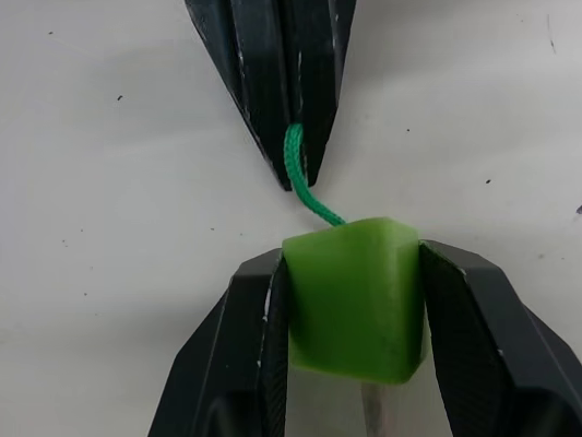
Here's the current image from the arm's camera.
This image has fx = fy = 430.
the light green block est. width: 27 mm
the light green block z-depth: 81 mm
